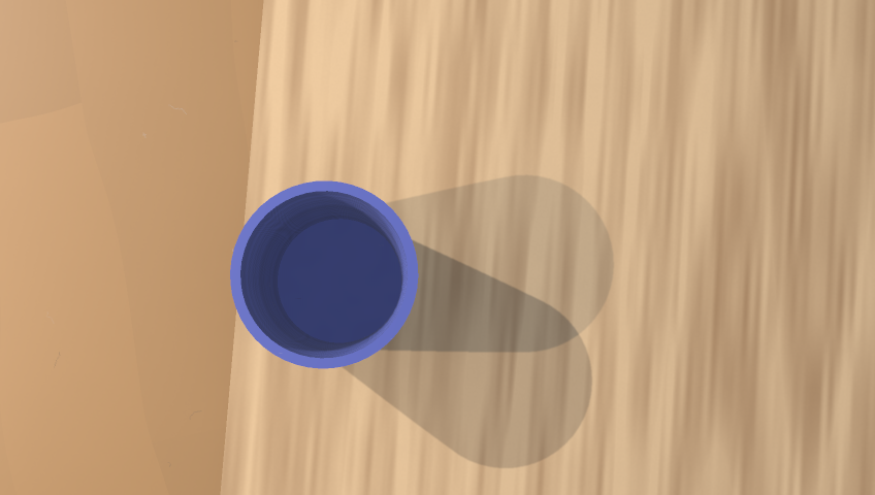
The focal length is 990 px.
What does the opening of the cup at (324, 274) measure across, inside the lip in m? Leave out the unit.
0.044
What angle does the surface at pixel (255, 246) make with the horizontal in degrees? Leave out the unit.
86
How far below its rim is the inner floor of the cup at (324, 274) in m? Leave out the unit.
0.039
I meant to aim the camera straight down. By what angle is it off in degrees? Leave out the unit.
4
